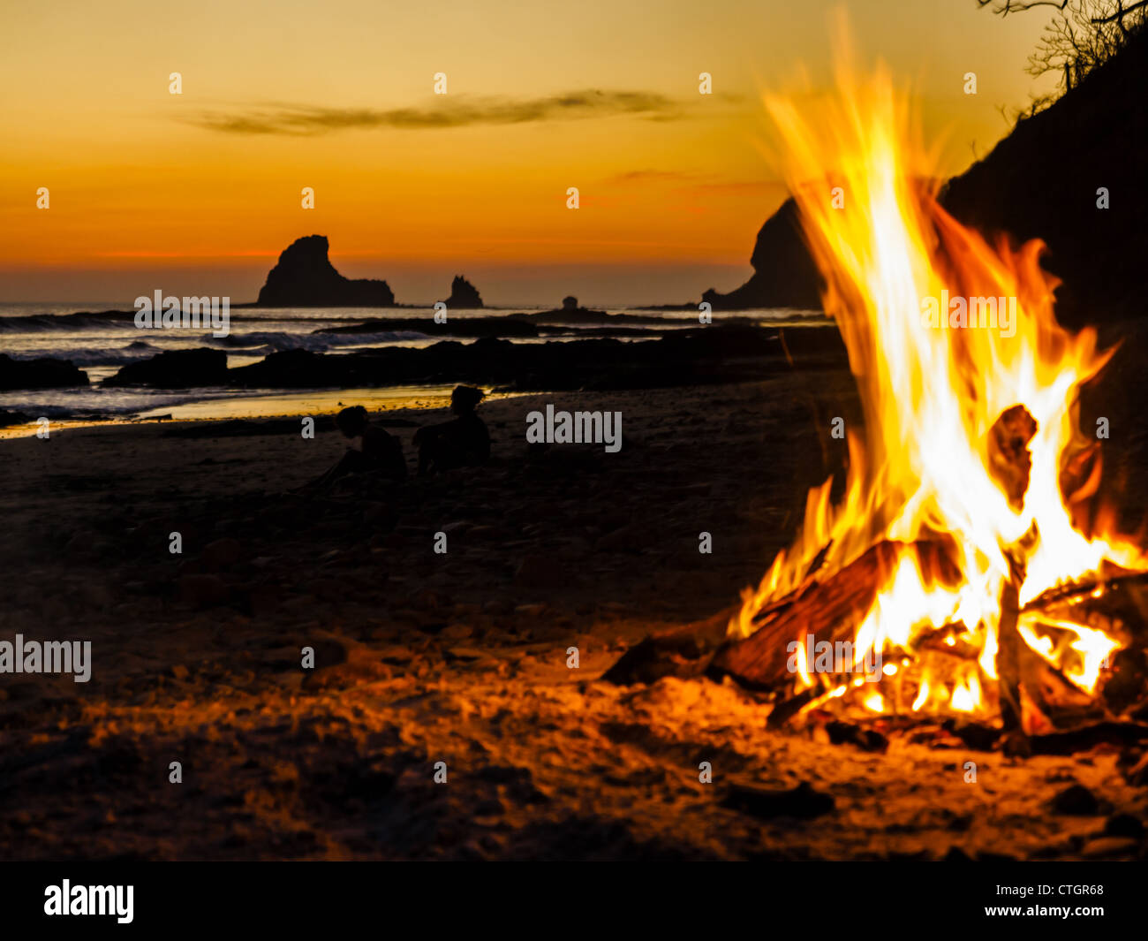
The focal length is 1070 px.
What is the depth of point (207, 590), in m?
6.828
